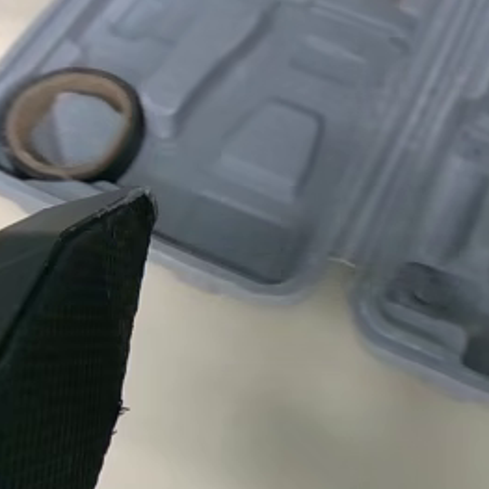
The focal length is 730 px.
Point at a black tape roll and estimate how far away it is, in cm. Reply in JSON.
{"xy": [32, 101], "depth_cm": 22.9}
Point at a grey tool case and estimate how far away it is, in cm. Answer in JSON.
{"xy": [383, 92], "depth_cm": 24.2}
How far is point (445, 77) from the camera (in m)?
0.24
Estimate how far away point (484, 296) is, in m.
0.21
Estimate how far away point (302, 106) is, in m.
0.24
